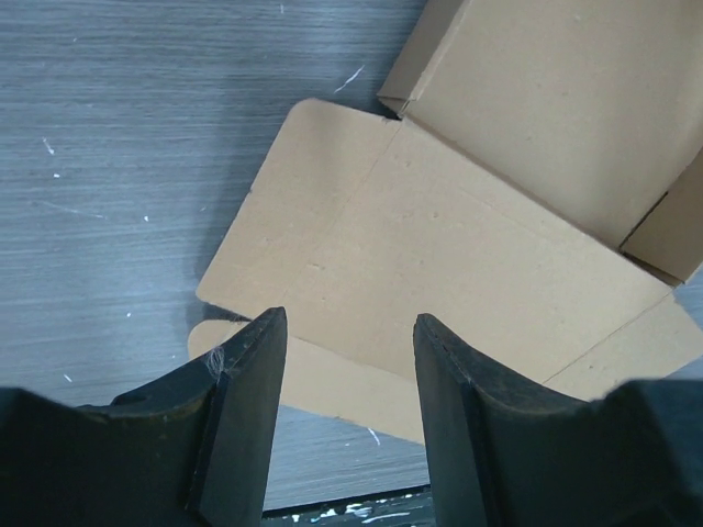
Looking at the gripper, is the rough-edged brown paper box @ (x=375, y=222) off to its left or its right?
right
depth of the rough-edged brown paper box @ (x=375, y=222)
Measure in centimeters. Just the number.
26.4
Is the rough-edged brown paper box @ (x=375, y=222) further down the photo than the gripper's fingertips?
no
